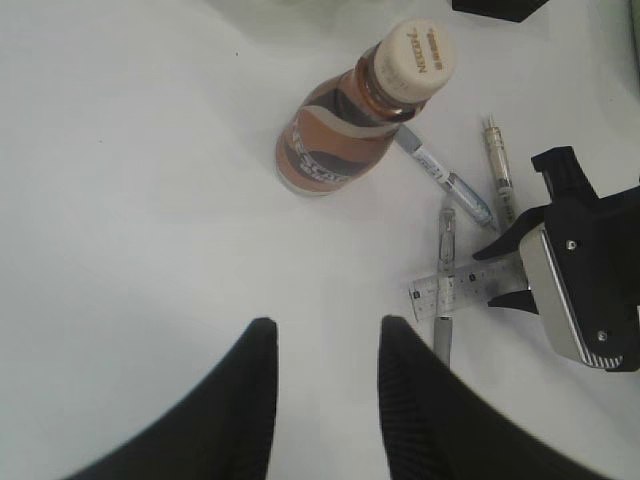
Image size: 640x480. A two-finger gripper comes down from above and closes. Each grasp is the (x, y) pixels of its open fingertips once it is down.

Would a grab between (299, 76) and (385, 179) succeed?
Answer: No

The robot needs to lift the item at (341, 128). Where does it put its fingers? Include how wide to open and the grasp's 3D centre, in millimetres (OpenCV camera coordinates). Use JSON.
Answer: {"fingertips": [[341, 40], [426, 137]], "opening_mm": 60, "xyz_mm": [30, -63, 231]}

